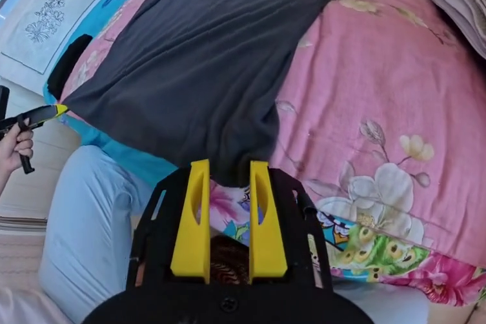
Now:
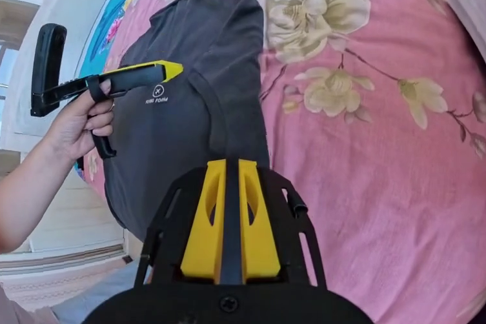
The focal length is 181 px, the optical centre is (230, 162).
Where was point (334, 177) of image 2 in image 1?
[369, 38]
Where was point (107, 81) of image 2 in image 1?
moved
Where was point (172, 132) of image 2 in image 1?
[216, 15]
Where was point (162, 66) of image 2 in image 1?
moved
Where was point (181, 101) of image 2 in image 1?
out of view
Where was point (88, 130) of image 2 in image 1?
moved
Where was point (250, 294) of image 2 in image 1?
on the gripper
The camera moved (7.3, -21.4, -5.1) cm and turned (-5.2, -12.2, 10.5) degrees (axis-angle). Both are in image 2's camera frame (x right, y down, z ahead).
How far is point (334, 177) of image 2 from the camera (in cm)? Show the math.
In image 1: (369, 38)
Lens distortion: too large to triangulate
Estimated depth ≈ 15.4 cm
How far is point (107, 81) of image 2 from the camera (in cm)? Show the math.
In image 1: it moved, so can't triangulate
Estimated depth ≈ 18.0 cm
